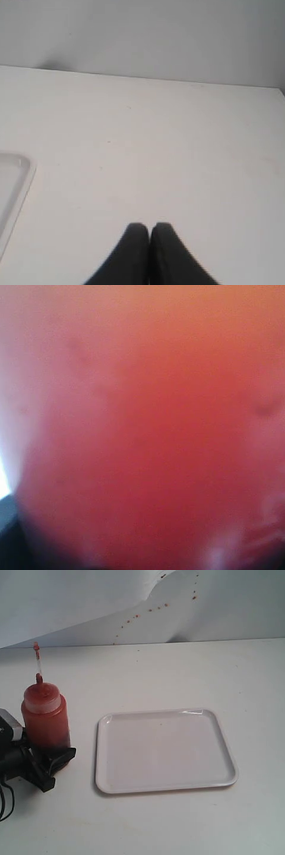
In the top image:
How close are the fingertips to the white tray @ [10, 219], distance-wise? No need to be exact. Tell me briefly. Around 29 cm, I'd say.
